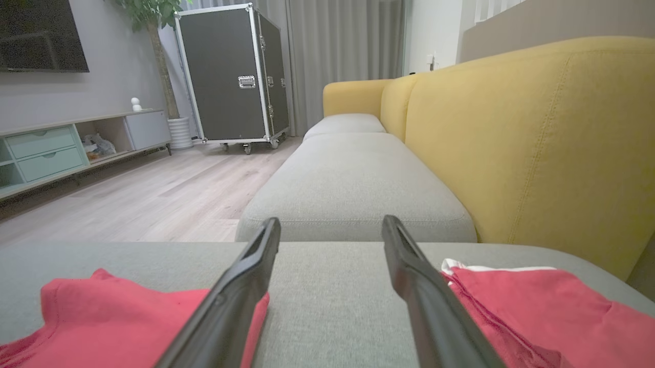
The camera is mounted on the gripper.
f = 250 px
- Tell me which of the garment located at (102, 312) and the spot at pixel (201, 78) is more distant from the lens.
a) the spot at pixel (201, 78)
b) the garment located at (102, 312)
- a) the spot at pixel (201, 78)
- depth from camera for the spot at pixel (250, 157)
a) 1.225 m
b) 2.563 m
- b) 2.563 m
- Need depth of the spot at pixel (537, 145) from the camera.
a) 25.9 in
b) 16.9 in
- b) 16.9 in
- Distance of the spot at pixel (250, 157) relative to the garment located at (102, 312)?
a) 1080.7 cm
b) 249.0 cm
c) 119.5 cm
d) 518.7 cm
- b) 249.0 cm
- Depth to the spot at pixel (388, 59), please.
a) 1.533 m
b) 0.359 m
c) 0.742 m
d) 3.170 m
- d) 3.170 m
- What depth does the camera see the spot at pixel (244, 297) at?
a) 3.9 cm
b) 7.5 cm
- b) 7.5 cm
